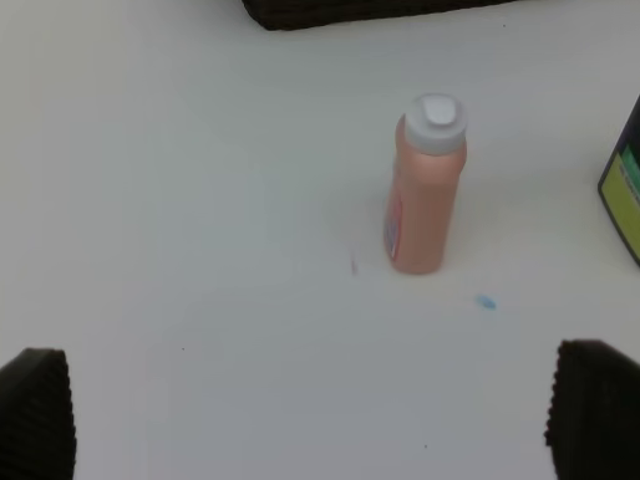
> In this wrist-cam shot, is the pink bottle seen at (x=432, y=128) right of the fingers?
yes
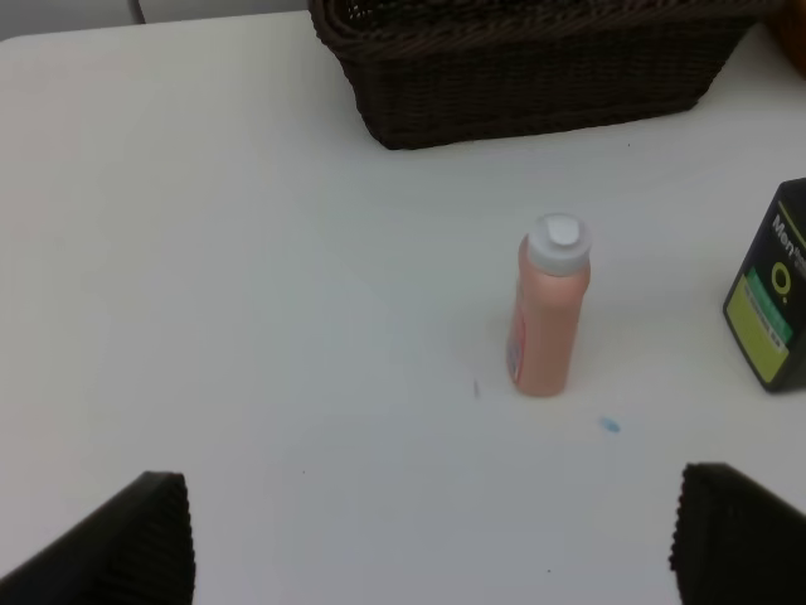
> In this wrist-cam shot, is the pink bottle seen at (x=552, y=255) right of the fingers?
yes
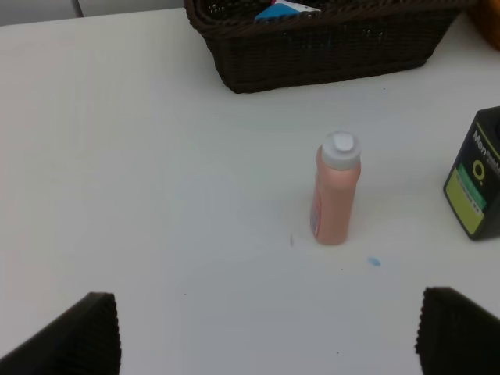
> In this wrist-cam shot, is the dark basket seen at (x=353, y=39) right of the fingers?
yes
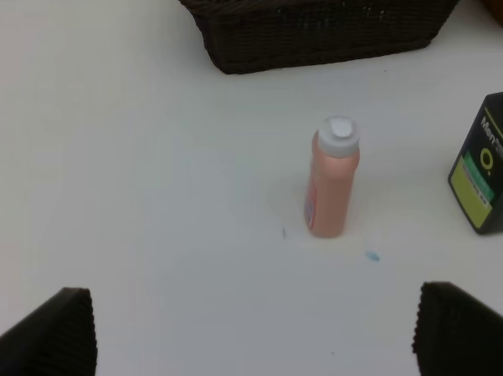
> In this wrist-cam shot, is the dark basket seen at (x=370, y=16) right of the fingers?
yes
